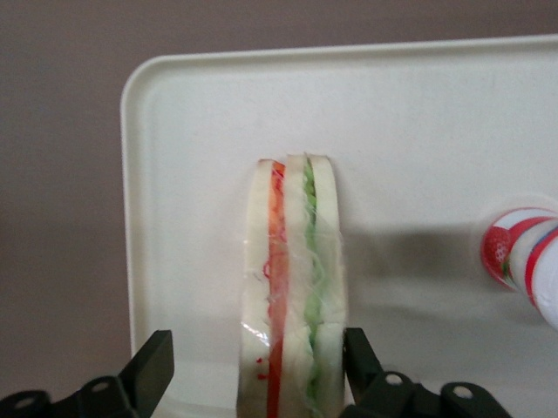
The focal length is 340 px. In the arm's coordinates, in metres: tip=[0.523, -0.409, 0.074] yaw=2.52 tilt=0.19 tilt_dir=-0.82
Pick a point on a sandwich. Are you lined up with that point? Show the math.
Sandwich: pixel (292, 279)
Spot straight below the gripper: (256, 322)
Gap right in the picture ≈ 0.020 m
Gap up in the picture ≈ 0.028 m
Picture right, in the arm's axes = (cos(yaw), sin(yaw)) = (cos(2.52), sin(2.52)) = (-0.813, 0.582)
Picture up, in the arm's axes = (-sin(yaw), cos(yaw)) = (-0.582, -0.813)
Move = gap right · picture right + gap up · picture up = 0.020 · (-0.813, 0.582) + 0.028 · (-0.582, -0.813) = (-0.033, -0.011) m
Goal = tip + move = (0.523, -0.409) + (-0.033, -0.011) = (0.490, -0.420) m
Distance to move = √((-0.033)² + (-0.011)²) = 0.035 m
Lined up (within 0.02 m)? 0.035 ≥ 0.02, so no
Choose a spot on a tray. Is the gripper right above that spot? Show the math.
Tray: pixel (418, 131)
Spot straight below the gripper: (256, 322)
Gap right in the picture ≈ 0.085 m
Gap up in the picture ≈ 0.095 m
Picture right, in the arm's axes = (cos(yaw), sin(yaw)) = (cos(2.52), sin(2.52)) = (-0.813, 0.582)
Picture up, in the arm's axes = (-sin(yaw), cos(yaw)) = (-0.582, -0.813)
Move = gap right · picture right + gap up · picture up = 0.085 · (-0.813, 0.582) + 0.095 · (-0.582, -0.813) = (-0.124, -0.028) m
Goal = tip + move = (0.523, -0.409) + (-0.124, -0.028) = (0.399, -0.437) m
Distance to move = √((-0.124)² + (-0.028)²) = 0.127 m
Lined up (within 0.02 m)? 0.127 ≥ 0.02, so no
